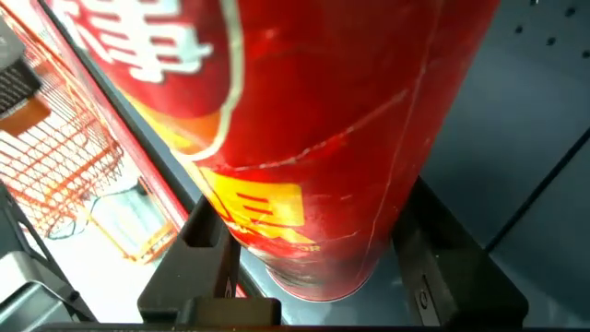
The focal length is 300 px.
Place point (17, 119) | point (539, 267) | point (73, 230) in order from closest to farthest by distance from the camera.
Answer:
point (539, 267) → point (17, 119) → point (73, 230)

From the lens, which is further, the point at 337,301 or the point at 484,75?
the point at 484,75

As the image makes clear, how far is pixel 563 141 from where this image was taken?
0.221 meters

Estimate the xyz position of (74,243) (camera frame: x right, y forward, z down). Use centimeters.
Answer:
(-86.4, 117.5, 30.9)

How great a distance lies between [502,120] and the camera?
23.9 centimetres

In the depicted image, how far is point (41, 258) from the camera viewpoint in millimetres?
355

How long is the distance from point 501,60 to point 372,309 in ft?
0.770

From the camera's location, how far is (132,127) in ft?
0.985

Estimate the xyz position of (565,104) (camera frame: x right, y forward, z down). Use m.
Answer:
(0.213, 0.234, -0.047)

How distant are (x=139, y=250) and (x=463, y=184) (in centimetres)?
120.2

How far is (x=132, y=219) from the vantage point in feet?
3.921

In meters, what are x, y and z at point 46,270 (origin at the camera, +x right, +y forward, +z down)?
(-0.284, 0.343, 0.121)

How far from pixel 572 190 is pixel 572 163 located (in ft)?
0.072

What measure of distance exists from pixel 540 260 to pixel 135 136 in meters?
0.337

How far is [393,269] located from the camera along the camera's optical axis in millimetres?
195

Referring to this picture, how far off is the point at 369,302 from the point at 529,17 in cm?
25.3

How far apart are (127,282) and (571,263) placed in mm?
1237

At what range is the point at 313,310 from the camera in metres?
0.190

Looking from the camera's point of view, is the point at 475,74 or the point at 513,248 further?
the point at 475,74

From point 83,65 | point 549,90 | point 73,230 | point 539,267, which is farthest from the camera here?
point 73,230

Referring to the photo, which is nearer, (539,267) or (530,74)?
(539,267)

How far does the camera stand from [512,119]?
238 millimetres

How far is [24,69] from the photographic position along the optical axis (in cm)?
52.5
